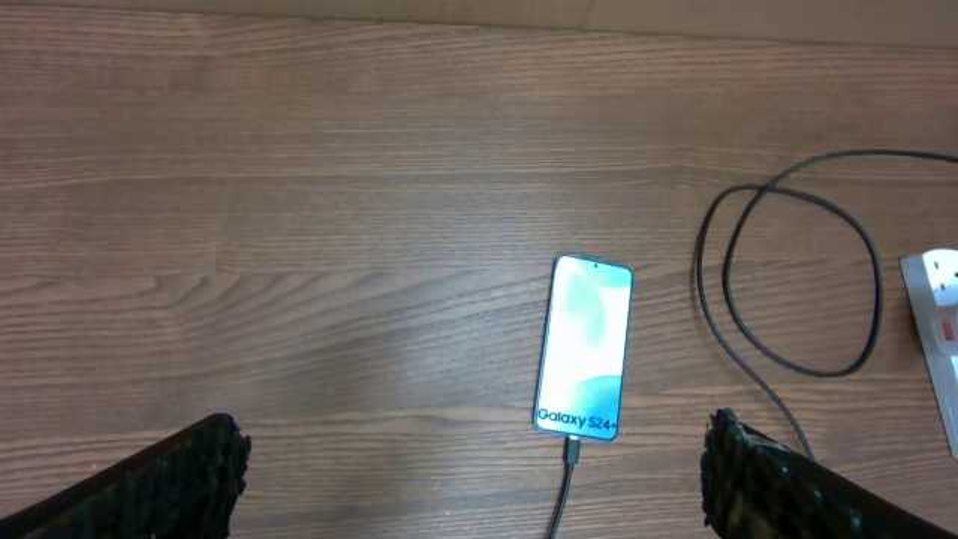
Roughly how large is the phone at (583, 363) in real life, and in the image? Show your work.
Real size ≈ 15.7 cm
Opposite edges: (574, 434), (597, 261)
Size in the image = sqrt((597 - 574)^2 + (434 - 261)^2) = 175 px
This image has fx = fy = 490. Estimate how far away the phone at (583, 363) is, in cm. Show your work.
Distance from the camera = focal length * real size / size in the image = 490 * 15.7 / 175 = 44.0 cm
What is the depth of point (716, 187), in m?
0.498
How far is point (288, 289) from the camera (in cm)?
41.6
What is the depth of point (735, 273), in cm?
48.1
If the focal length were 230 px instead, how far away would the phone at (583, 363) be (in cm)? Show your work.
Distance from the camera = focal length * real size / size in the image = 230 * 15.7 / 175 = 20.6 cm
